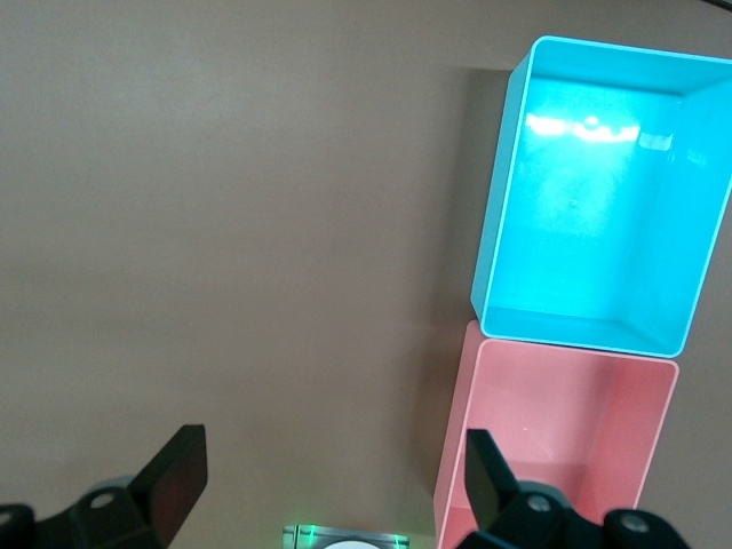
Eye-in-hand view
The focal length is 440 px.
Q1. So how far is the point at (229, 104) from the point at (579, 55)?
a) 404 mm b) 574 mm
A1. a

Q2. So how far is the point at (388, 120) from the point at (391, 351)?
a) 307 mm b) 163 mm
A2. a

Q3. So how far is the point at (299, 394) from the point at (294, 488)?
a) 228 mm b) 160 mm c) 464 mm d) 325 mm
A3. b

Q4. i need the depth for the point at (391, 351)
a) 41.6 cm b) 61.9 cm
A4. b

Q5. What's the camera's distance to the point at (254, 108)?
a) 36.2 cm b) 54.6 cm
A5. b

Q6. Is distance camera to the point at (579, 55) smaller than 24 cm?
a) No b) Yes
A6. a

